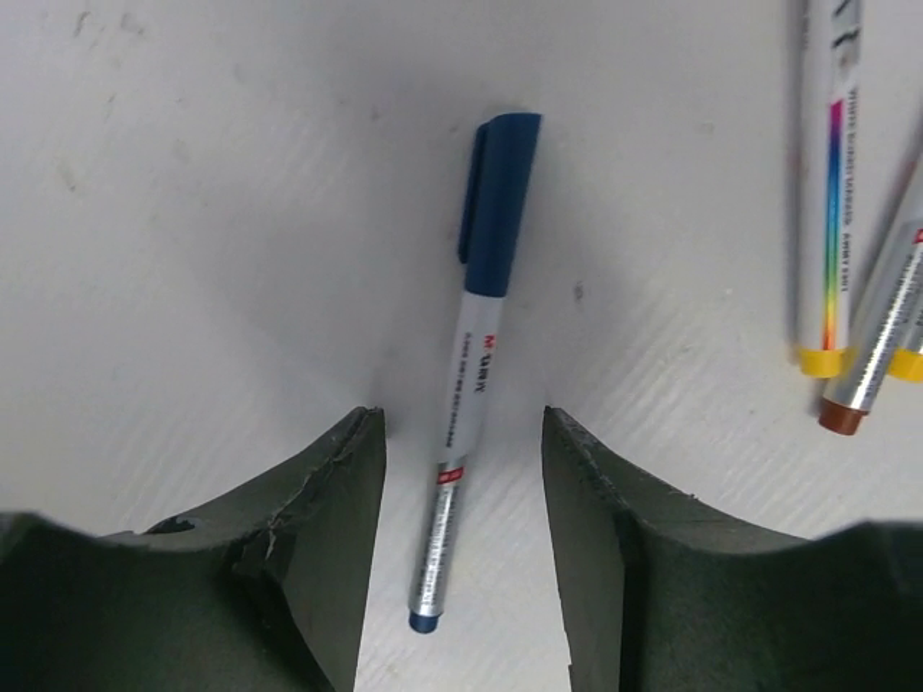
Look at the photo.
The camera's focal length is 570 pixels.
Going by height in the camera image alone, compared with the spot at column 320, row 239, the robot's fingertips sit lower.
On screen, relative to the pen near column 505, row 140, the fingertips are lower.
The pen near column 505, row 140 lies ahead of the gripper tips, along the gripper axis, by 37 mm.
